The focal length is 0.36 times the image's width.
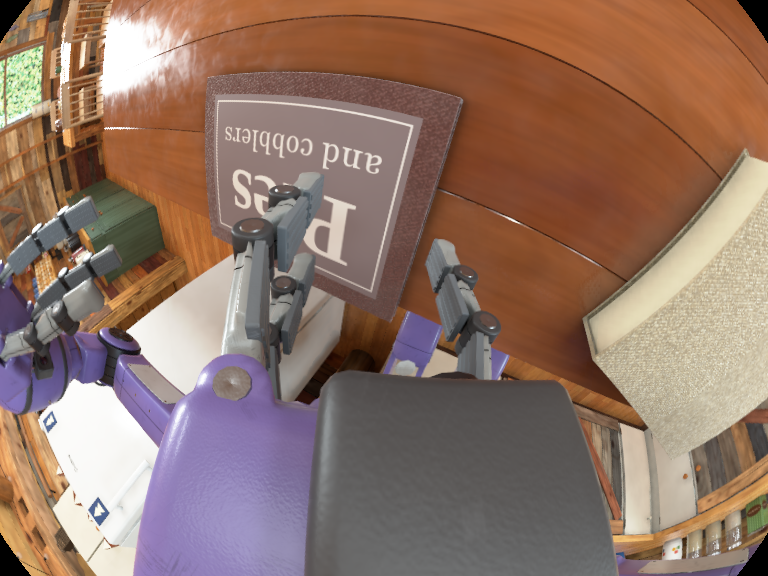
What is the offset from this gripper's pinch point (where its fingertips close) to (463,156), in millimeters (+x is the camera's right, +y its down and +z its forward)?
(60, -73, 16)

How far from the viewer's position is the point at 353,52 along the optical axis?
15.0 cm

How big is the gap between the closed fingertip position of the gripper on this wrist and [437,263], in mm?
36

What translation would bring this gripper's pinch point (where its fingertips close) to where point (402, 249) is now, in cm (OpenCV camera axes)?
(2.0, -1.3, 6.1)

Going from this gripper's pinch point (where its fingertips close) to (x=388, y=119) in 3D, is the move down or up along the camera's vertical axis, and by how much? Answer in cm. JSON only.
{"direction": "up", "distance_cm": 9.7}

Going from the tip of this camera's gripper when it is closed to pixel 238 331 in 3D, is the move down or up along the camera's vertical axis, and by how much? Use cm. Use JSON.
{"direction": "down", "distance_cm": 2.7}

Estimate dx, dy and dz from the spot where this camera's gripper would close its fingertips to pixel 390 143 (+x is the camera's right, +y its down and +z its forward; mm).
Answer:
(10, -83, 18)

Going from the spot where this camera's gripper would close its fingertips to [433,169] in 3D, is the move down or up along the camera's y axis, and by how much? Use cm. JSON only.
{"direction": "up", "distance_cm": 6.3}

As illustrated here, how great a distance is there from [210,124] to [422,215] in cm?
24.8

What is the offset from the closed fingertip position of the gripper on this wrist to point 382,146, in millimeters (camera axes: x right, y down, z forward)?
(4, -82, 22)

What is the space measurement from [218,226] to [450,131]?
0.943 feet

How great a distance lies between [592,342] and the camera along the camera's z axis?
16.3 centimetres

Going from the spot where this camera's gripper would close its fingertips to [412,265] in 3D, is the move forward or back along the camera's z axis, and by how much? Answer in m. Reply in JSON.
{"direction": "forward", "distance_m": 0.080}

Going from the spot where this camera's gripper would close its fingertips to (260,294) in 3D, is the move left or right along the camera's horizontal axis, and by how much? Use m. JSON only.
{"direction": "left", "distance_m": 0.025}

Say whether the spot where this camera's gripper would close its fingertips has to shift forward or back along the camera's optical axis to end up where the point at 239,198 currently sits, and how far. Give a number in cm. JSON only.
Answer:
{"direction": "forward", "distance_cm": 10.1}

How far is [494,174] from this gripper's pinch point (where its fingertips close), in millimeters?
102

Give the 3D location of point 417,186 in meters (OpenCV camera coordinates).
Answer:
(0.023, -0.071, 0.182)

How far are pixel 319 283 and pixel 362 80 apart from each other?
190mm

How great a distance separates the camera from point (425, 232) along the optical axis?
8.34 inches

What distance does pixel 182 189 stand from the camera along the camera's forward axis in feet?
1.01
